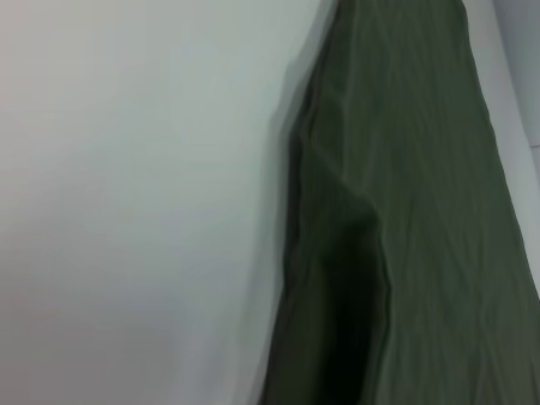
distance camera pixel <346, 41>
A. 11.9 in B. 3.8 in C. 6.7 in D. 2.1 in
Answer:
A.
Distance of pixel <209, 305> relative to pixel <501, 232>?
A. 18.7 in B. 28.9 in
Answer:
A.
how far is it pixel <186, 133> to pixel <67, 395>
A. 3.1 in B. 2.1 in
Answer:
A.
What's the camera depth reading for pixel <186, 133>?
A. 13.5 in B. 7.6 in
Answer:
B.
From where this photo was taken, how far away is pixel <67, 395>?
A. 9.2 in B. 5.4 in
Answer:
B.
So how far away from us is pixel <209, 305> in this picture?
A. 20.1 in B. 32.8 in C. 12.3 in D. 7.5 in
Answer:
D.
